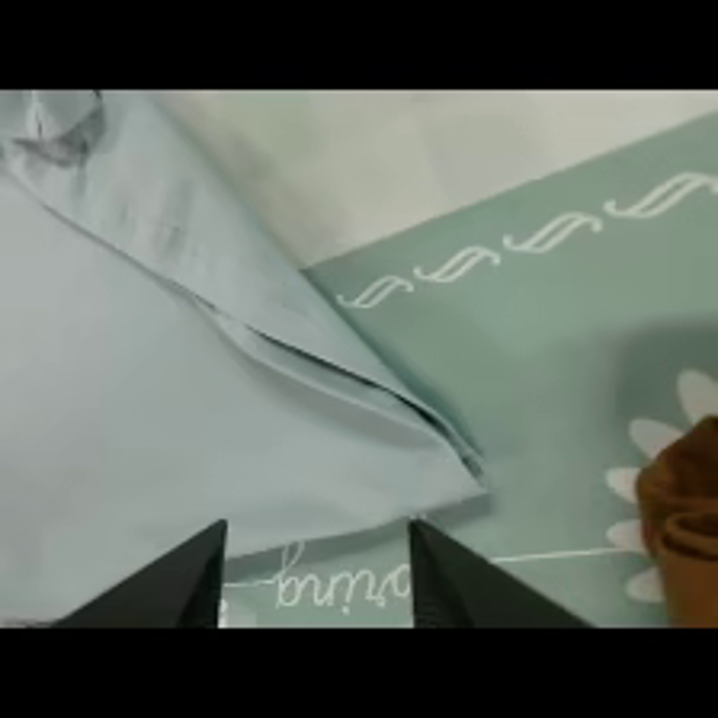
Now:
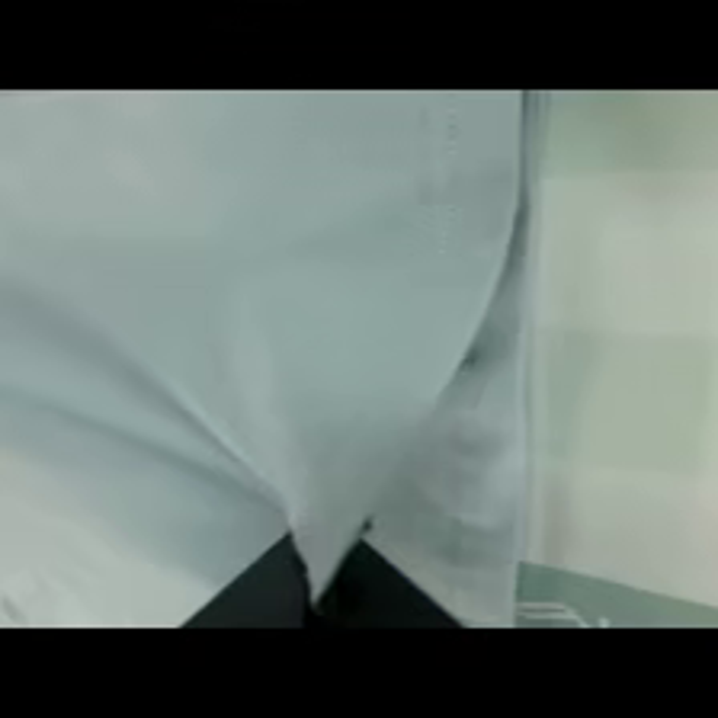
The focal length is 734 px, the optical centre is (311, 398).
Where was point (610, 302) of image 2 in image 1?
out of view
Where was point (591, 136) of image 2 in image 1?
out of view
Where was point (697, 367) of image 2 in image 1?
out of view
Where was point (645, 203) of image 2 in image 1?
out of view
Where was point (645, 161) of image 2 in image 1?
out of view
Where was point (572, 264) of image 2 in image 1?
out of view
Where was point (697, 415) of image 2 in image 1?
out of view
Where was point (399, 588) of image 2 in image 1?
on the gripper
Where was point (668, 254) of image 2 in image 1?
out of view
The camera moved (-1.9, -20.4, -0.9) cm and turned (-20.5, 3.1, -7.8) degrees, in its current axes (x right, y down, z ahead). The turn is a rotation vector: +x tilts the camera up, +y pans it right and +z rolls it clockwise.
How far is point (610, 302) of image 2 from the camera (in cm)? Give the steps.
In image 1: out of view, so can't triangulate
Depth by eye ≈ 19.0 cm
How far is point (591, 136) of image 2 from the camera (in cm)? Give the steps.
In image 1: out of view, so can't triangulate
Depth by eye ≈ 17.5 cm
